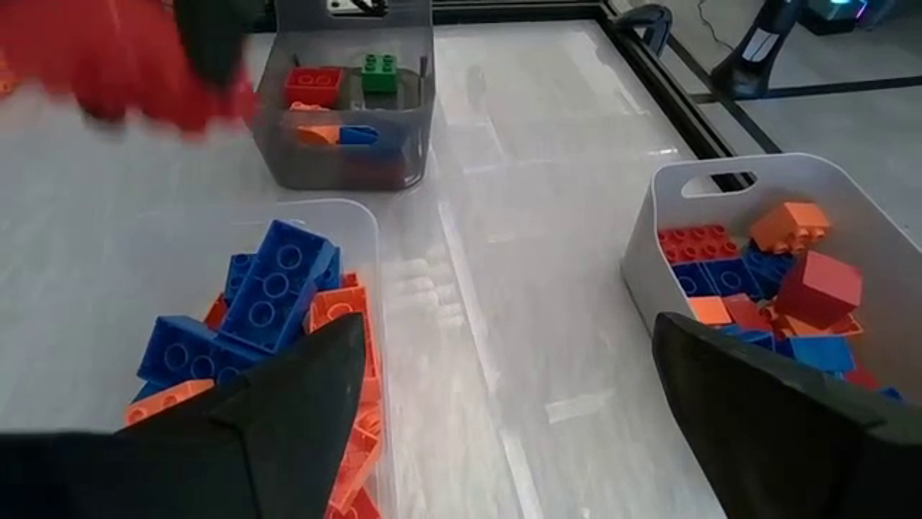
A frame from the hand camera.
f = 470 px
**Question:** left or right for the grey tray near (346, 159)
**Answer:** left

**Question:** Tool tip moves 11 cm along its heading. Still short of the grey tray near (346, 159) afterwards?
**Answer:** Yep

